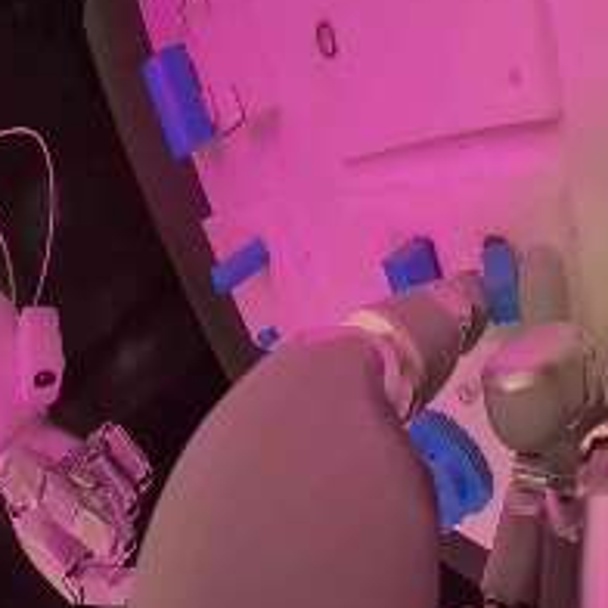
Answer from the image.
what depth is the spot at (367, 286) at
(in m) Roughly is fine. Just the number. 0.22
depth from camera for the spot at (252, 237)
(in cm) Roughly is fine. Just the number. 32
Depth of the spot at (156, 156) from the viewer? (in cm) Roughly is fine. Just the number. 48
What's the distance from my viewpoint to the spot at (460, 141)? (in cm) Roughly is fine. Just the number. 14
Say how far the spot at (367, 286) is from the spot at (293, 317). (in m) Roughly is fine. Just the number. 0.11
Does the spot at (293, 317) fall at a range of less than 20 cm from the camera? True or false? false
